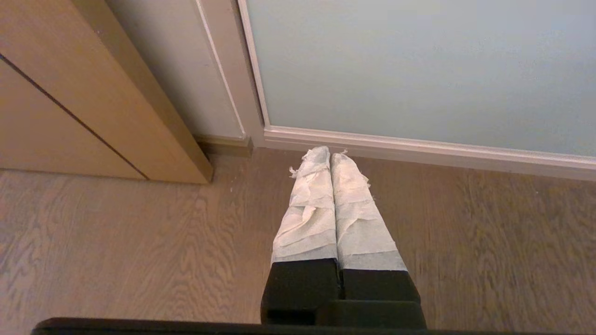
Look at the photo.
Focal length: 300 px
<question>So how far away from us is the spot at (x=572, y=161) in this picture, in millimetres? A rough figure will do.</question>
<answer>approximately 704 millimeters</answer>
<question>So how far away from us is the spot at (x=135, y=295) in this picture, in millimetres? A rough figure will do.</question>
<answer>approximately 670 millimeters</answer>
<question>So how far away from us is the spot at (x=375, y=35) in this picture, in millimetres? A rough figure will do.</question>
<answer>approximately 484 millimeters</answer>
<question>So how far away from us is the spot at (x=502, y=151) in this picture, in millimetres? A rough figure will do.</question>
<answer>approximately 717 millimeters</answer>
<question>So how far away from us is the spot at (x=373, y=157) in this picture, in millimetres? A rough figure will do.</question>
<answer>approximately 777 millimeters</answer>
<question>So how far away from us is the spot at (x=161, y=46) in this picture, in millimetres? A rough figure will do.</question>
<answer>approximately 514 millimeters</answer>
